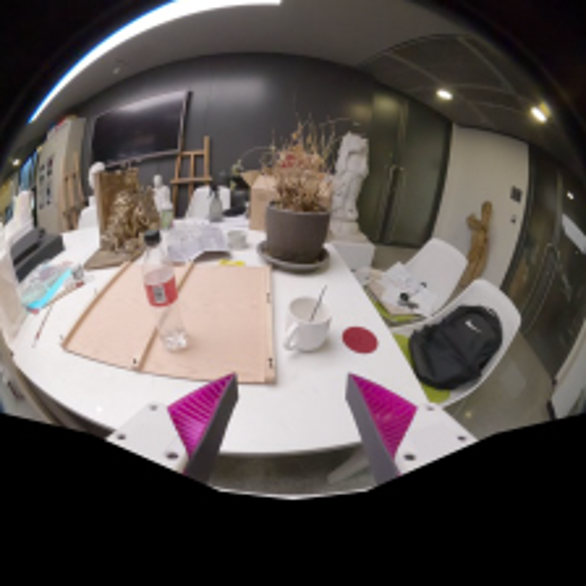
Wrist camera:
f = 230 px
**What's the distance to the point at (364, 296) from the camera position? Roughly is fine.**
~0.7 m

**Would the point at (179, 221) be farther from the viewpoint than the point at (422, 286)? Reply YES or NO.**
NO

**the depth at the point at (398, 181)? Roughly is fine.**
~3.0 m

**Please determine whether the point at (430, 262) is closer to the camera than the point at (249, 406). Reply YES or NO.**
NO

